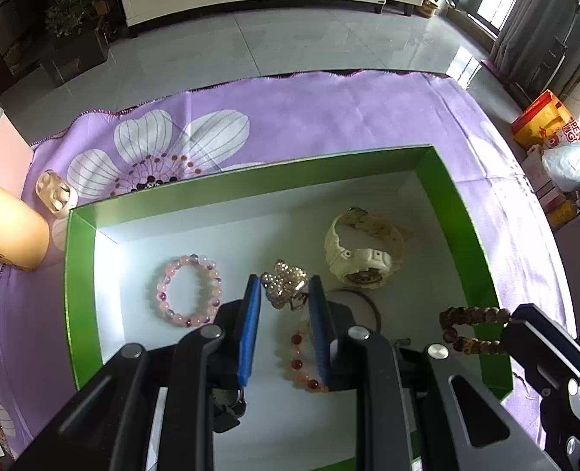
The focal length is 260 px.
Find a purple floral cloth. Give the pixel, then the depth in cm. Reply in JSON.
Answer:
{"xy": [326, 115], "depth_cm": 27.4}

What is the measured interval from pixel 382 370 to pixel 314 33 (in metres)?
1.516

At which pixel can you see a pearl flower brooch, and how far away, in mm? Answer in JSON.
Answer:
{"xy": [285, 285], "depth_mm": 122}

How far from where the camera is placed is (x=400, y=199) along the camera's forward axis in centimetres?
23.6

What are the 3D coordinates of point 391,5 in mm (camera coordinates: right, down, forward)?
(805, -1741, 1329)

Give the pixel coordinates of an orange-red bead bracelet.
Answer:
(298,362)

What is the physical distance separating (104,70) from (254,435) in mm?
1575

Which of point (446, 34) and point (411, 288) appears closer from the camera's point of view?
point (411, 288)

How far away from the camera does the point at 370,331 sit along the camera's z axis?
0.081 meters

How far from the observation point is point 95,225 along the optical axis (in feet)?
0.527

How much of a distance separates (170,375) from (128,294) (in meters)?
0.166

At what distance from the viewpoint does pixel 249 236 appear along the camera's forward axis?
0.706 ft

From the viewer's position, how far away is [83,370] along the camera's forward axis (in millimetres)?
110

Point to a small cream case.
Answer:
[54,191]

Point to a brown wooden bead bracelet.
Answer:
(472, 328)

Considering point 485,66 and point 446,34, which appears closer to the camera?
point 485,66

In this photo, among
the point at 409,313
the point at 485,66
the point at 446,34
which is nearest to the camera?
the point at 409,313

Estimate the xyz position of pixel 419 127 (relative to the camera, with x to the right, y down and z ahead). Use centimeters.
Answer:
(16.5, -13.3, 28.4)

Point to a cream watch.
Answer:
(363, 244)

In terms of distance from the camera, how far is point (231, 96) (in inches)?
10.81

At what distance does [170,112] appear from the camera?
0.849ft

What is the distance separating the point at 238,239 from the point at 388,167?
13.4cm

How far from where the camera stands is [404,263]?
21.6cm
